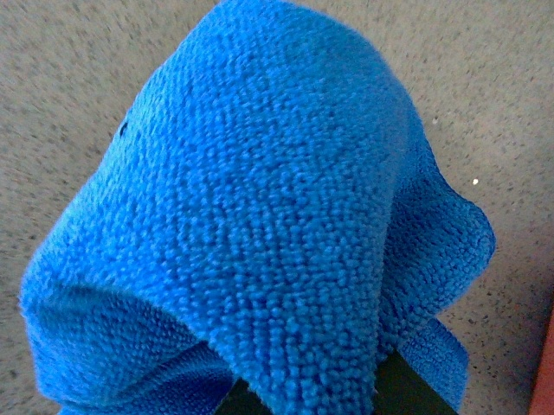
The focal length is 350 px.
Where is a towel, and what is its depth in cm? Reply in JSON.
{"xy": [260, 216], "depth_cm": 6.2}
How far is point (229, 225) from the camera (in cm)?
6.2
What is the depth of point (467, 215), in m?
0.088
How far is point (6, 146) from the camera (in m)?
0.199
